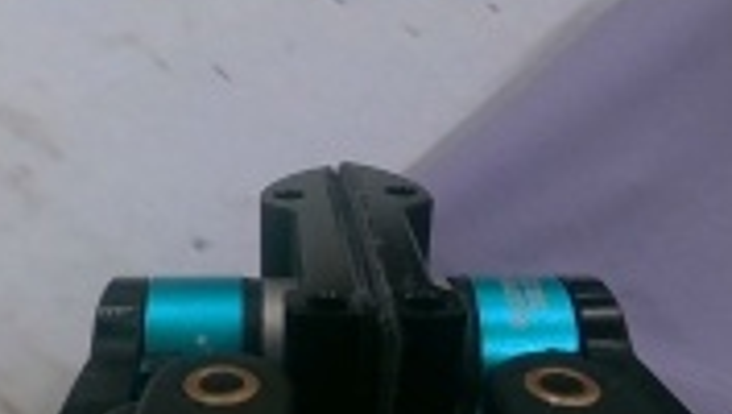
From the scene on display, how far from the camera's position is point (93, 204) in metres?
0.161

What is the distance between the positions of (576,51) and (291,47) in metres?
0.067

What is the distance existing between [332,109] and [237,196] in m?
0.034

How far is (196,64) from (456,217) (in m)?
0.064

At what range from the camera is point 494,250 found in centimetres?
18.7

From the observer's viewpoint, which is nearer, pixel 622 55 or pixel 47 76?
pixel 47 76

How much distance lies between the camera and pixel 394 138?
197 mm

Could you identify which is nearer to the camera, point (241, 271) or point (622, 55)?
point (241, 271)

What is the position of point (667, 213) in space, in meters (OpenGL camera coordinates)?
(0.064, -0.002, -0.202)

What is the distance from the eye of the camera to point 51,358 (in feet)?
0.460

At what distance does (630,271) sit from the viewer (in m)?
0.193

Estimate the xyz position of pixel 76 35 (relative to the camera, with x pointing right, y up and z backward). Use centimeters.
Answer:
(-6.1, 3.6, -18.5)

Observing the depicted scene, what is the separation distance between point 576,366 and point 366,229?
29 mm

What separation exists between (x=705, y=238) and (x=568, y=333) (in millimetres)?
125

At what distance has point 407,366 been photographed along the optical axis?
0.084m

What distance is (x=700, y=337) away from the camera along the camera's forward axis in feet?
0.623

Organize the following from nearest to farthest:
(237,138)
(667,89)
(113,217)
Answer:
(113,217), (237,138), (667,89)

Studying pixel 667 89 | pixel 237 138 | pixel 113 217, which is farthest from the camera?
pixel 667 89

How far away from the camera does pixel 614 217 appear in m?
0.199

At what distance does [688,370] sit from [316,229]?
4.33 inches

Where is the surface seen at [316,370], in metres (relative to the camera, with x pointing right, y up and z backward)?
(-0.005, -0.015, -0.085)

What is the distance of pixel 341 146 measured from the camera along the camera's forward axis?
0.190 metres

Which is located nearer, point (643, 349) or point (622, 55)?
point (643, 349)
